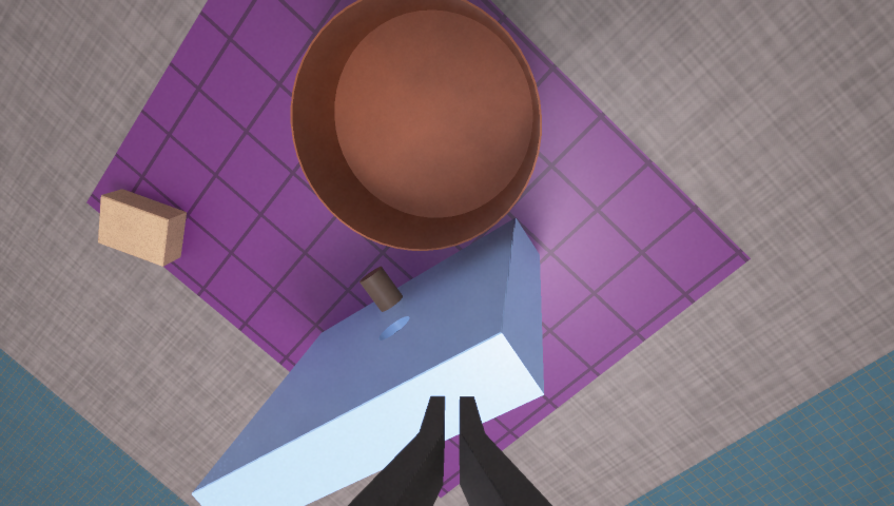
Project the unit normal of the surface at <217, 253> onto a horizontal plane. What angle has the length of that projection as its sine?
Approximately 0 degrees

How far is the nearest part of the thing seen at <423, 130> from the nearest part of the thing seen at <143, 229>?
Approximately 132mm

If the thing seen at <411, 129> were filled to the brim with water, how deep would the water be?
Approximately 57mm

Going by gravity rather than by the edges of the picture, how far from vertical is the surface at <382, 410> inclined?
Approximately 90 degrees

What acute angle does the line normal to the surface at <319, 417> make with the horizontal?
Approximately 0 degrees

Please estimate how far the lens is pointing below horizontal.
Approximately 69 degrees

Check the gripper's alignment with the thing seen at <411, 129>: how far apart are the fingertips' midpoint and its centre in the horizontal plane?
Approximately 87mm

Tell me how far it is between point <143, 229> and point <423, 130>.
Approximately 218mm

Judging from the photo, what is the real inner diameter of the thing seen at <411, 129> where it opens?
Approximately 139mm

